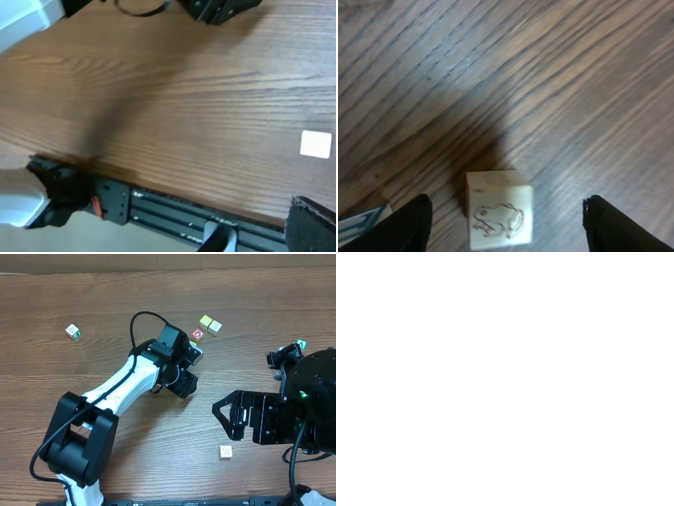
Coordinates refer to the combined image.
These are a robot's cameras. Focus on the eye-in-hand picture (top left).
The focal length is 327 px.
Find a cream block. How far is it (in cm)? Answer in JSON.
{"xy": [316, 145], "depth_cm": 38.5}
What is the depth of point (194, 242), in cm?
47.7
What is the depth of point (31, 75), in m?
0.70
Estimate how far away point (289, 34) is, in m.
0.43
